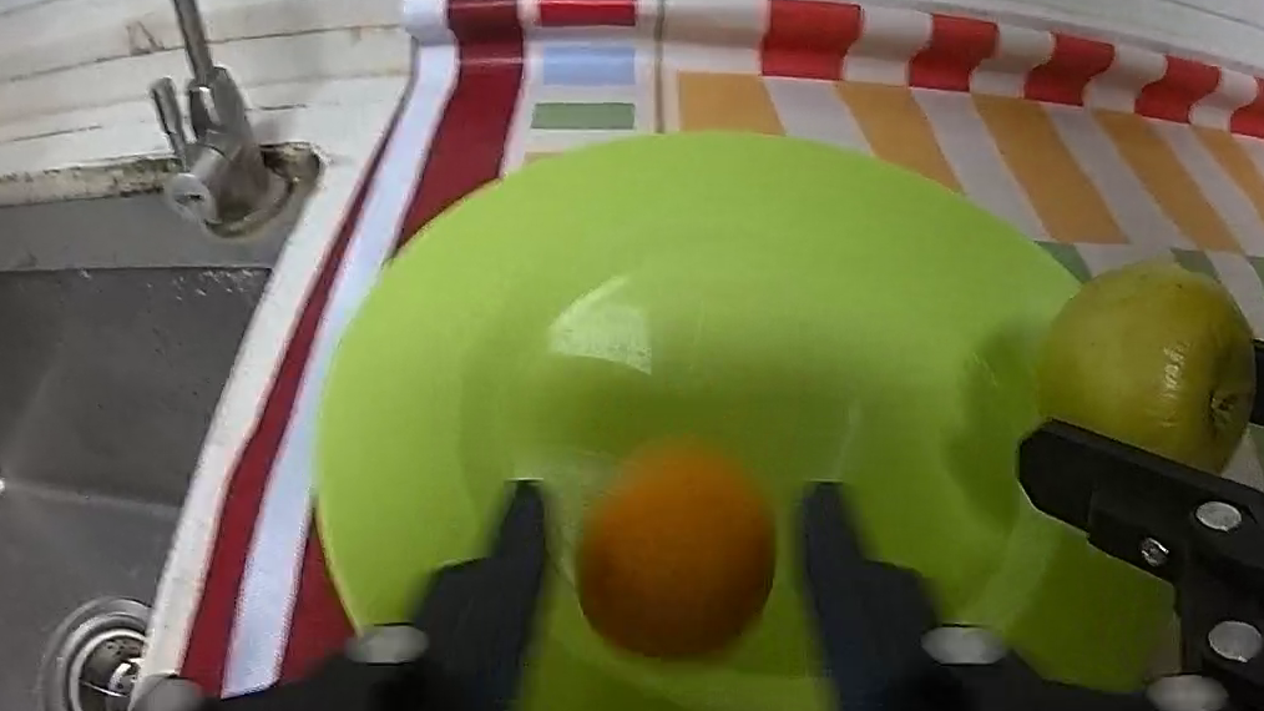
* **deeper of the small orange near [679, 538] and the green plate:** the green plate
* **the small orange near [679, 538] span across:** 0.028 metres
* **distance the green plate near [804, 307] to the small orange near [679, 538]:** 0.131 metres
